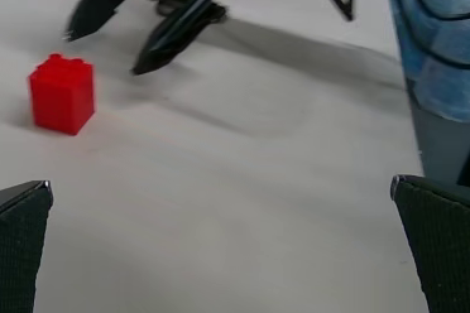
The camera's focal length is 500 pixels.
Q: Can you estimate how wide the red cube actually is?
(1) 1.9 centimetres
(2) 4.0 centimetres
A: 2
Q: At what distance from the camera does the red cube appear?
(1) 18.1 centimetres
(2) 51.4 centimetres
(3) 30.5 centimetres
A: 3
